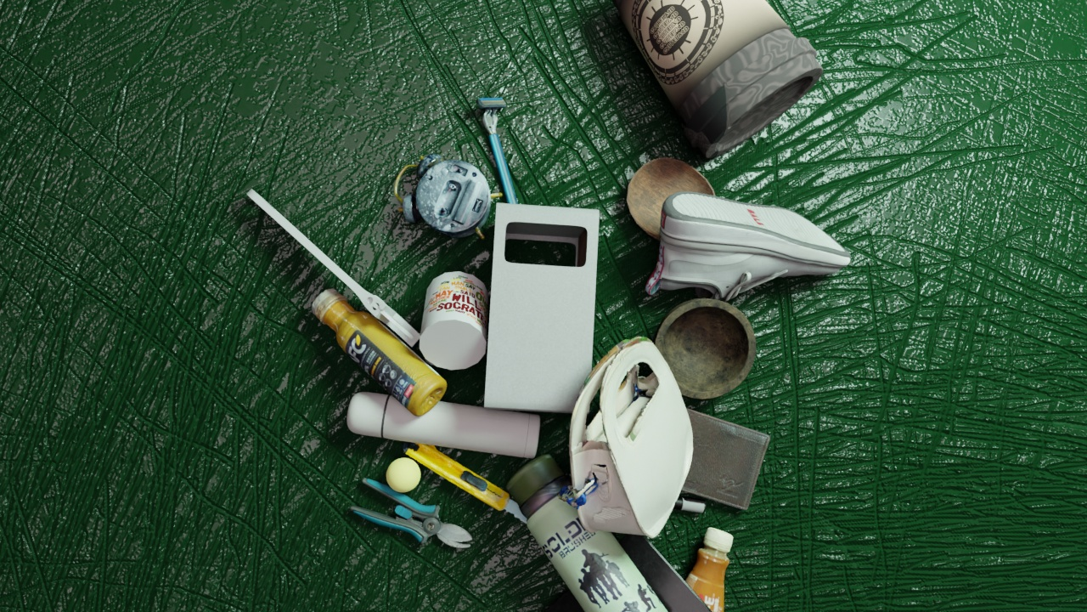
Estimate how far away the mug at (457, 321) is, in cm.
91.0
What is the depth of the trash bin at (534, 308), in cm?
90.9
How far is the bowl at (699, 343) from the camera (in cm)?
94.6
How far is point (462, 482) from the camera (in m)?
0.928
